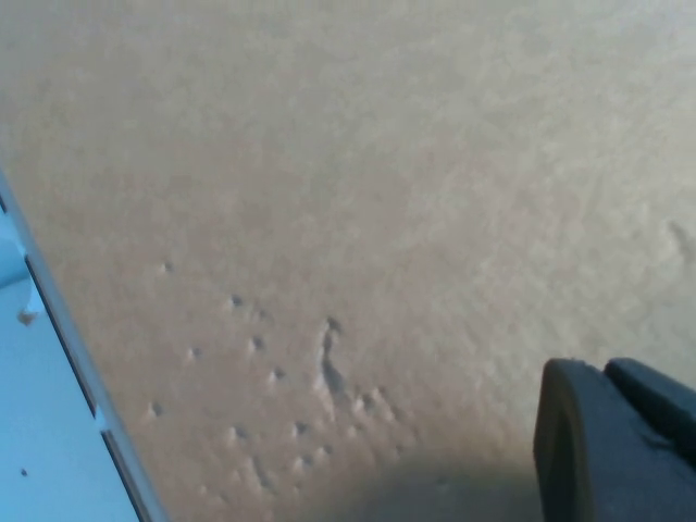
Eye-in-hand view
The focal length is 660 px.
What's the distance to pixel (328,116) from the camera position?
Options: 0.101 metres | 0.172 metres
0.172 metres
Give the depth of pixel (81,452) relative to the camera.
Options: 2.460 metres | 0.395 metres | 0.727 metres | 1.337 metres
0.395 metres
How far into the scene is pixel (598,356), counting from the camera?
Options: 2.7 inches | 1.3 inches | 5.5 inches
5.5 inches
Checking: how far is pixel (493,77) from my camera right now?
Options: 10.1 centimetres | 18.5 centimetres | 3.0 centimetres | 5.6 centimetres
18.5 centimetres
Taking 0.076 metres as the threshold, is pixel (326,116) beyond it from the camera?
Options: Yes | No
Yes
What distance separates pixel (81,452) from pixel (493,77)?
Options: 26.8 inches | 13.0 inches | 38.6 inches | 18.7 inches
13.0 inches
